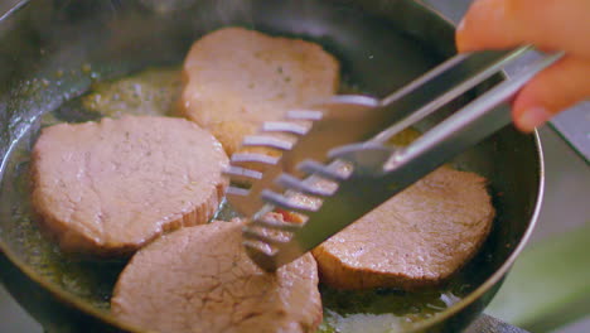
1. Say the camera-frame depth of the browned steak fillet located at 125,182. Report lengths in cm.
41.1 centimeters
